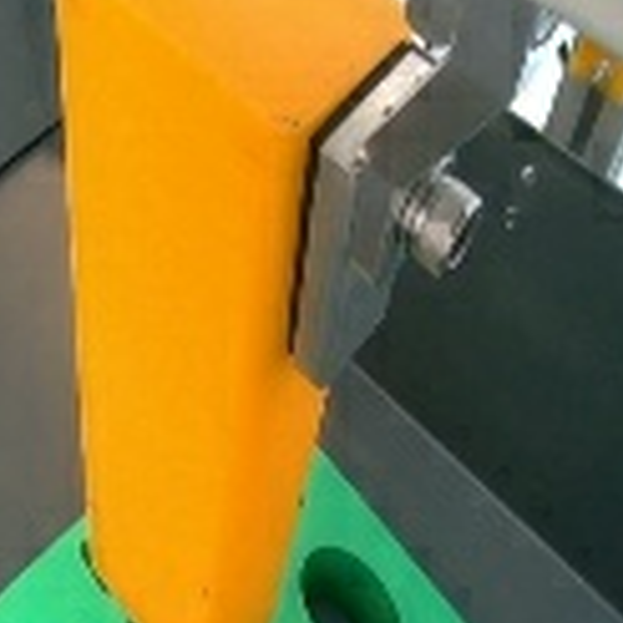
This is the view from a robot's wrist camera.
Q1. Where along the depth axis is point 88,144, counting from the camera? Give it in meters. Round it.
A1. approx. 0.13 m

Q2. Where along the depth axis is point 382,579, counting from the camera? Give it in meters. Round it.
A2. approx. 0.39 m

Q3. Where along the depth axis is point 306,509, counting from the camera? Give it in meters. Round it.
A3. approx. 0.40 m

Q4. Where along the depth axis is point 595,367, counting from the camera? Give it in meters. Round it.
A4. approx. 0.42 m

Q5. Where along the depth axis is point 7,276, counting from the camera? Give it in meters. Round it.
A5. approx. 0.51 m

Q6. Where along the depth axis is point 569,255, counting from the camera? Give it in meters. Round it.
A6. approx. 0.42 m

